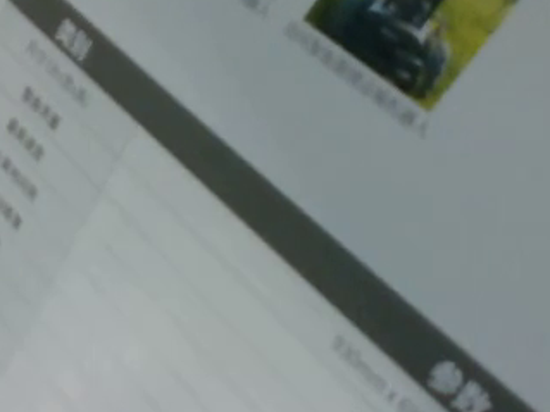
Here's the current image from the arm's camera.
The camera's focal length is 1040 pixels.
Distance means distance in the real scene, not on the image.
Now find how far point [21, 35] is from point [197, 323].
The vector from point [197, 323] to point [21, 35] has a length of 6.6 cm.
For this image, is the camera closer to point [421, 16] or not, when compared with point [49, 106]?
Yes
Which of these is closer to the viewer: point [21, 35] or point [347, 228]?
The nearer to the camera, of point [21, 35] and point [347, 228], is point [347, 228].
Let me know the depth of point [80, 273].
The range from the camera to point [80, 273] is 17.5 cm.
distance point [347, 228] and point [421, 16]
Taking depth into account, point [347, 228] and point [421, 16] are 3.0 cm apart.
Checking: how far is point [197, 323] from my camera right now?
Point [197, 323] appears at a camera distance of 16.1 cm.
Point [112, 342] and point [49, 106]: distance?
As the crow flies, point [112, 342] to point [49, 106] is 4.4 cm.
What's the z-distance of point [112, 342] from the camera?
From the viewpoint of this photo, point [112, 342] is 16.9 cm away.
